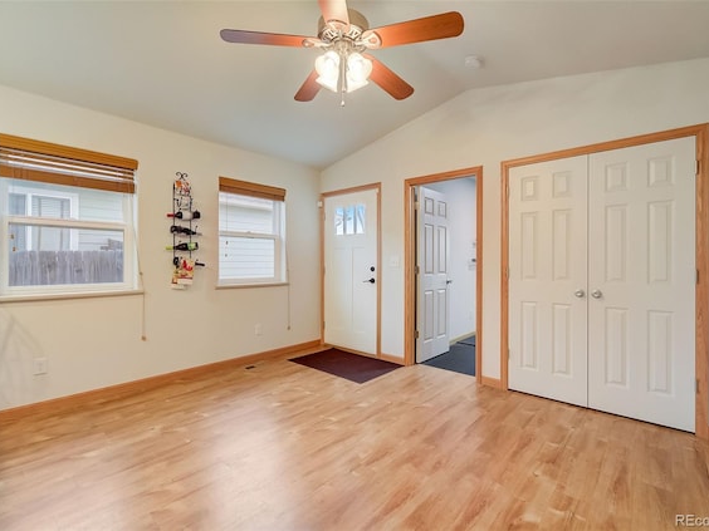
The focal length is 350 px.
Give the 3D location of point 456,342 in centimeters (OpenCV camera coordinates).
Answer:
(144, 108, 499)

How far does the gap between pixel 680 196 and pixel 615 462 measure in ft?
5.82

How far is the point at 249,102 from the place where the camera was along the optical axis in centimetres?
309

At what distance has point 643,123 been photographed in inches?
99.3

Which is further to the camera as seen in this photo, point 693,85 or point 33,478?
point 693,85

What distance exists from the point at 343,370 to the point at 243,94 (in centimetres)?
277

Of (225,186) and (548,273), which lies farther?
(225,186)

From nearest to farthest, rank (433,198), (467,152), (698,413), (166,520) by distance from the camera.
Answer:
(166,520), (698,413), (467,152), (433,198)

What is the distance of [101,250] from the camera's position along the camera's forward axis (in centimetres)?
307

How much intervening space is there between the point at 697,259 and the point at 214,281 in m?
3.97

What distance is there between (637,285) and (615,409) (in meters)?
0.94

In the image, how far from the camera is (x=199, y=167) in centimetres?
359

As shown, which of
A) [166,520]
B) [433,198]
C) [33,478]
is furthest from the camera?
[433,198]

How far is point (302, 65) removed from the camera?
107 inches

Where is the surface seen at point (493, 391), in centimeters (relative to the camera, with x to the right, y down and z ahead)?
(124, 112, 315)

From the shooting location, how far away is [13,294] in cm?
262

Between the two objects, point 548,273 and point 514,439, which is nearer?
point 514,439

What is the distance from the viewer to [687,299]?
7.78ft

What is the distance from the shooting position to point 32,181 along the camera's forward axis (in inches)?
107

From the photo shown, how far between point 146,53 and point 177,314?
2.20m

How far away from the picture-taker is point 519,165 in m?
3.06

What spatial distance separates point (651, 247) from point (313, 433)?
8.78 ft

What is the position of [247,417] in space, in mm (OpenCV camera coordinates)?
(-797, 1128, 2629)
